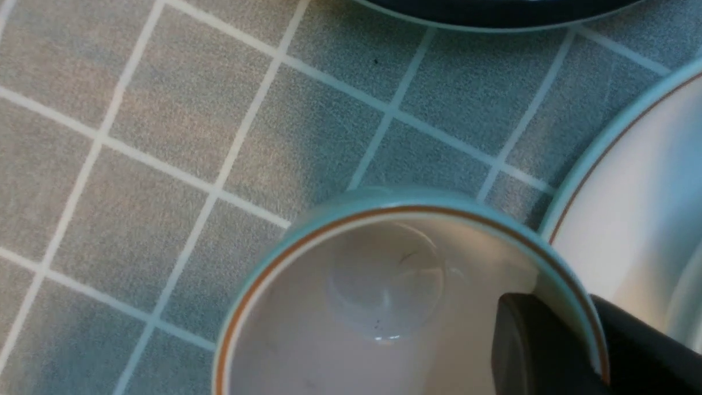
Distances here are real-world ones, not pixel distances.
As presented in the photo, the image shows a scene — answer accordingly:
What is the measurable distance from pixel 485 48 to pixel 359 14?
1.47 inches

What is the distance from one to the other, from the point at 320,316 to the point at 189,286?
4.4cm

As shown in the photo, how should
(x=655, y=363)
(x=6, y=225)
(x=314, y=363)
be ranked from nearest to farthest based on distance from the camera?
(x=655, y=363), (x=314, y=363), (x=6, y=225)

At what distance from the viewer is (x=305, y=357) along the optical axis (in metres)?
0.130

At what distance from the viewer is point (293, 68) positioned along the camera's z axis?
0.491 feet

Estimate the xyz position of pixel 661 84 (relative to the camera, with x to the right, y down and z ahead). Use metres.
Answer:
(0.082, -0.030, 0.140)

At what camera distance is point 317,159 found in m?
0.153

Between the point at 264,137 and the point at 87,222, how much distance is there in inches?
2.28

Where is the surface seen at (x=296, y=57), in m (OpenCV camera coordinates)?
(-0.016, -0.040, 0.149)

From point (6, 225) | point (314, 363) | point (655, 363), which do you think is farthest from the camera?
point (6, 225)

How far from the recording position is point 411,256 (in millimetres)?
144

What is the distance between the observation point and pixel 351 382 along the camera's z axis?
136 millimetres

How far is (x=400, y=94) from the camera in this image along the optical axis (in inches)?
5.96

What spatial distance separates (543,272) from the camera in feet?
0.322

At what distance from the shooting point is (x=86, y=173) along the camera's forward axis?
151mm

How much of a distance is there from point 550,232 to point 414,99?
5.4 centimetres

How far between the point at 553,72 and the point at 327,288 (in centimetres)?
9.0

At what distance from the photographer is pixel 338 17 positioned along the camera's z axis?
148 millimetres

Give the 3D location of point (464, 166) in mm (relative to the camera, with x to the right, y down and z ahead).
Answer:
(34, -9, 155)

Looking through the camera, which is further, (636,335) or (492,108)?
(492,108)

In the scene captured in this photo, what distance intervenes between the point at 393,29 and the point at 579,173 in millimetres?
65

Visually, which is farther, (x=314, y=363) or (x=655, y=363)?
(x=314, y=363)

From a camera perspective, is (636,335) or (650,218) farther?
(650,218)
